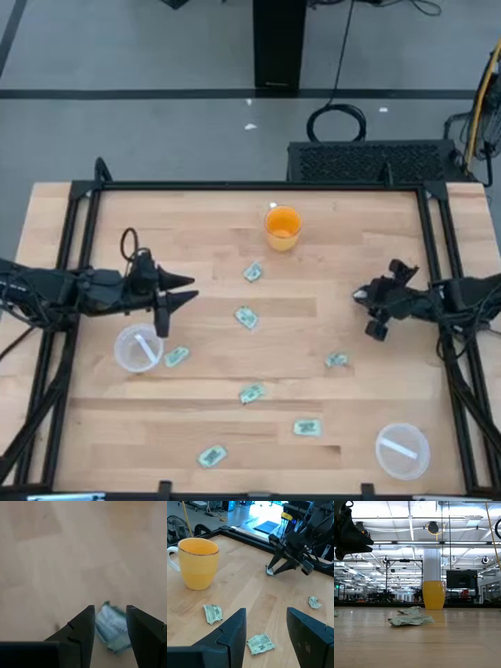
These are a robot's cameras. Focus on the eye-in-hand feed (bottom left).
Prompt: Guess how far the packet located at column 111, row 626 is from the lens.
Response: 11.6 cm.

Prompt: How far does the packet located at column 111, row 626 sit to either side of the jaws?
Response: Right 0.2 cm.

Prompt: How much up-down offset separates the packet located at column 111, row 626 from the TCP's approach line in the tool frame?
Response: Down 1.5 cm.

